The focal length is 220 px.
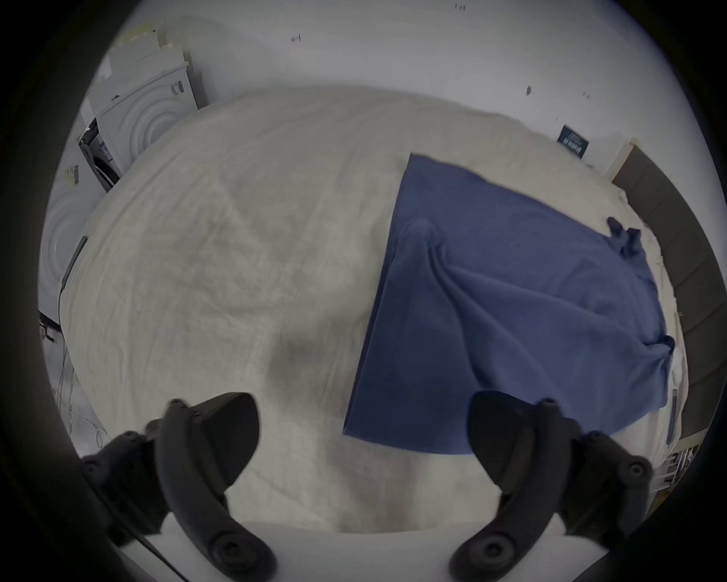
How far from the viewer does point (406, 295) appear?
0.539ft

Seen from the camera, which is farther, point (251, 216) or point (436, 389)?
point (251, 216)

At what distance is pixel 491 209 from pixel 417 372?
21.2 centimetres

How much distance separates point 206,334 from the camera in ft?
0.476

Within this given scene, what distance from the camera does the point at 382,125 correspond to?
0.319 meters

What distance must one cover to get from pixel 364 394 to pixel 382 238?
0.131 metres

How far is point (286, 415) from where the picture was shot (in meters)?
0.124

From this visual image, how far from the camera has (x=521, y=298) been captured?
0.553 feet

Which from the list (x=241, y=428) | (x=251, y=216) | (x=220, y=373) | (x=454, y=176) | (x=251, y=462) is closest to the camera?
(x=241, y=428)

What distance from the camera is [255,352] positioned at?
0.465 ft

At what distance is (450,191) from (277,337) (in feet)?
0.796

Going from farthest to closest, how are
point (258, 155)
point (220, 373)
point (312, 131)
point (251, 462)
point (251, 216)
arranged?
1. point (312, 131)
2. point (258, 155)
3. point (251, 216)
4. point (220, 373)
5. point (251, 462)

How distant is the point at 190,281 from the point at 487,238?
12.07 inches

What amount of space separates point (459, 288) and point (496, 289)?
40mm

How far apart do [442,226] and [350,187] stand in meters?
0.108

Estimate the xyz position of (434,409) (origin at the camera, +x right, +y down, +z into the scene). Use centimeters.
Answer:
(4.8, 8.0, 12.7)

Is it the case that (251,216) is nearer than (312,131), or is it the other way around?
(251,216)

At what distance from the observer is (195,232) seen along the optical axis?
19.4 centimetres

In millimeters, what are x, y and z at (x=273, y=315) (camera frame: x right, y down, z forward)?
(-70, 18, 155)

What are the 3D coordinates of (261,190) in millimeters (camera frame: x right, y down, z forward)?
(-123, -122, 221)

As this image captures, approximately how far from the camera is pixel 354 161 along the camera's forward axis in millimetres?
248

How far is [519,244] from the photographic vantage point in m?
0.198

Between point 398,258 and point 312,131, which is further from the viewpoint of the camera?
point 312,131
